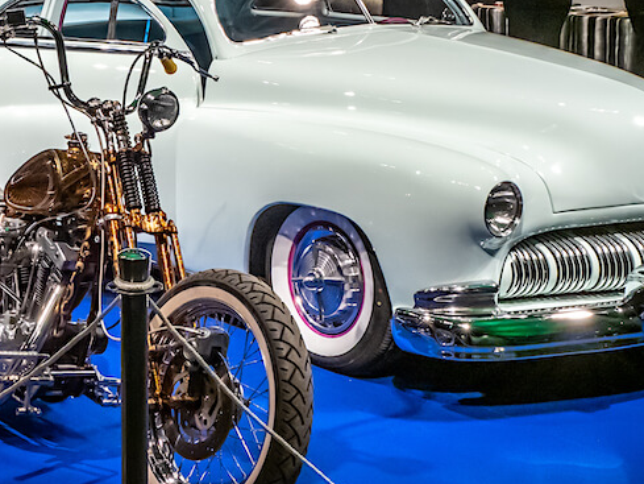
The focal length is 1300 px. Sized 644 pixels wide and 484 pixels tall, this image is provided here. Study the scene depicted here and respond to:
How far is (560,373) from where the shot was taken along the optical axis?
190 inches

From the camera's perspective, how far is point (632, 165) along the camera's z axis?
450cm

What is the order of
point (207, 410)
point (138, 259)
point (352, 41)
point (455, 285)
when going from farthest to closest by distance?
point (352, 41) → point (455, 285) → point (207, 410) → point (138, 259)

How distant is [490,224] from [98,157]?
1.25 metres

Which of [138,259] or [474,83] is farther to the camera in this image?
[474,83]

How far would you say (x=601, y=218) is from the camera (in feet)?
14.5

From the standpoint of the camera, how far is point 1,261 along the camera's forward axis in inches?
159

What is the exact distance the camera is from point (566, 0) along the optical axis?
25.2 ft

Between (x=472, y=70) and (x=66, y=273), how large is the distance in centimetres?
177

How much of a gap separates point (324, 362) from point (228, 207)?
65cm

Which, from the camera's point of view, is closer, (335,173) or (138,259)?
(138,259)

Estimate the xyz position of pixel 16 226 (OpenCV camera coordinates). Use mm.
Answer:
(-948, -46, 3969)

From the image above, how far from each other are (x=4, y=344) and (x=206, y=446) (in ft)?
2.70

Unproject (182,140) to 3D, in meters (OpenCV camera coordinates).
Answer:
(-0.53, -0.39, 4.92)

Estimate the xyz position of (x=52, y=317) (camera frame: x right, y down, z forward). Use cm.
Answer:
(-81, 23, 388)

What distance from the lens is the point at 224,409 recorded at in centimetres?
345

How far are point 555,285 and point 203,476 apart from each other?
140 centimetres

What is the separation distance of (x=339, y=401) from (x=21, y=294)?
1.16m

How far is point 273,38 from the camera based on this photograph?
5140mm

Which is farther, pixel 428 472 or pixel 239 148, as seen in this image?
pixel 239 148

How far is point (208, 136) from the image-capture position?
15.8 feet

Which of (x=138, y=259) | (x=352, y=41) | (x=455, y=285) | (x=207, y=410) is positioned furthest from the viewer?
(x=352, y=41)

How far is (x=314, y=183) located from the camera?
4447 millimetres
